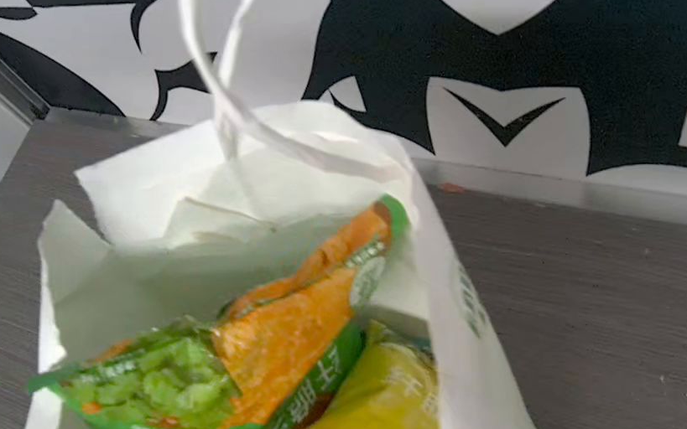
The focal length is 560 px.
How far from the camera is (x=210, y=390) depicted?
17.7 centimetres

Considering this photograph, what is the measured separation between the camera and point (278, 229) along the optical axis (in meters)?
0.235

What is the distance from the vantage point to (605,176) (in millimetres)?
435

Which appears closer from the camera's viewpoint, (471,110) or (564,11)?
(564,11)

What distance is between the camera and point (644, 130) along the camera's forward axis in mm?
389

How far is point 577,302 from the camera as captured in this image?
1.257 feet

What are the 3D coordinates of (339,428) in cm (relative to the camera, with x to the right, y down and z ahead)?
(-0.2, 7.3, 19.4)

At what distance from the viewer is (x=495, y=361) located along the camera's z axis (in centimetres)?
16.3

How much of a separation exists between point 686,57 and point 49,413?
0.361 m

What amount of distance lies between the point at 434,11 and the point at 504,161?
13.5cm

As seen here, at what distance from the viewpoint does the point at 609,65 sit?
0.365 meters

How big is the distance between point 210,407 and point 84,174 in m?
0.098

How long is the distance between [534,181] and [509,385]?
31.3 centimetres

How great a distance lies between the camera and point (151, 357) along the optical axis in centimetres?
16.9

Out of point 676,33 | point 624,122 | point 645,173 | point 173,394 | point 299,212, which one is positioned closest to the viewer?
point 173,394

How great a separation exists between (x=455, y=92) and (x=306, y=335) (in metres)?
0.290

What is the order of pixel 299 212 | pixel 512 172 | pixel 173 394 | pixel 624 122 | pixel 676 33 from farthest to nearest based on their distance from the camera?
pixel 512 172 > pixel 624 122 > pixel 676 33 > pixel 299 212 > pixel 173 394

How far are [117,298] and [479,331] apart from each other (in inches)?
5.71

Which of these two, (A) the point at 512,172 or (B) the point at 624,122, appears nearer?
(B) the point at 624,122

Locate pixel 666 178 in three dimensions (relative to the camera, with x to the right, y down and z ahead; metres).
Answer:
(0.230, -0.021, 0.412)

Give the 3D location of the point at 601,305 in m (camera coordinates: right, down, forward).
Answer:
(0.174, 0.059, 0.377)

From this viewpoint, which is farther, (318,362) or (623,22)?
(623,22)

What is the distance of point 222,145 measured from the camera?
0.680ft
